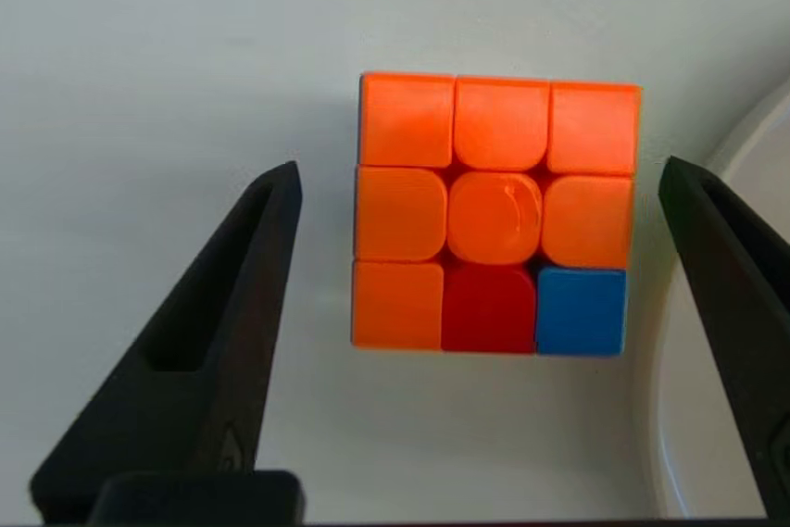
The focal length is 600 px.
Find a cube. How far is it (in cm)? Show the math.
Location: (494, 215)
Edge pixels: (354, 209), (631, 222)
Span in pixels = sqrt((631 - 354)**2 + (222 - 209)**2) = 277 px
Physical span ~ 5.7 cm
Depth = focal length * physical span / span in pixels = 600 * 5.7 / 277 = 12.3 cm
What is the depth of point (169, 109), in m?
0.171
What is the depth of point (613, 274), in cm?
12.3
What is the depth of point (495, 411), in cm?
18.1
